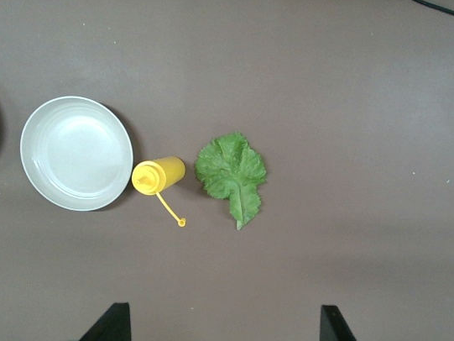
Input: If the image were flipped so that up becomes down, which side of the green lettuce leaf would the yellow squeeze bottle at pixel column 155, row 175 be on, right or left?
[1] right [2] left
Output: [2] left
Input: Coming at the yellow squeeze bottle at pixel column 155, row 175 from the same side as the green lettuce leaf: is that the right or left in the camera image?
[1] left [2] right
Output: [2] right
